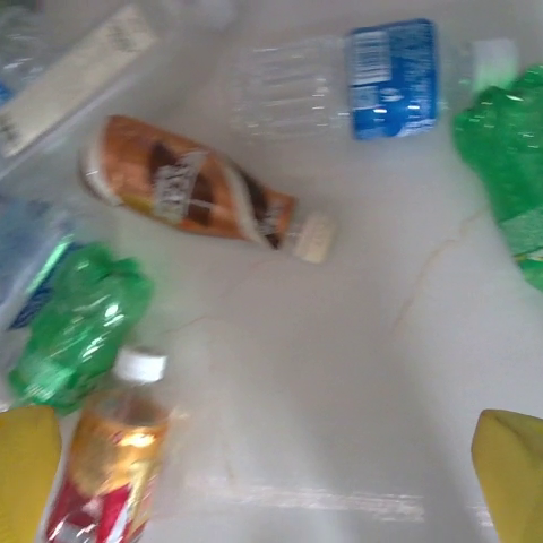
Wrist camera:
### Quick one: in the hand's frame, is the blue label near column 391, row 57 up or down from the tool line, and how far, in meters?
up: 0.069 meters

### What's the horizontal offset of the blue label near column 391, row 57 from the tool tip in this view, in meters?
right: 0.066 meters

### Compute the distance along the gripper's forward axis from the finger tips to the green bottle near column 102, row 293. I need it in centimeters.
17.1 centimeters

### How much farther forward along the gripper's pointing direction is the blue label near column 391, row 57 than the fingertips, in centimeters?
19.2 centimeters

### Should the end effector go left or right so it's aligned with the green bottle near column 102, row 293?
left

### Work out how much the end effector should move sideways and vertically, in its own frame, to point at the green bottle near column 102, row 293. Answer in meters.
left: 0.101 meters and down: 0.064 meters

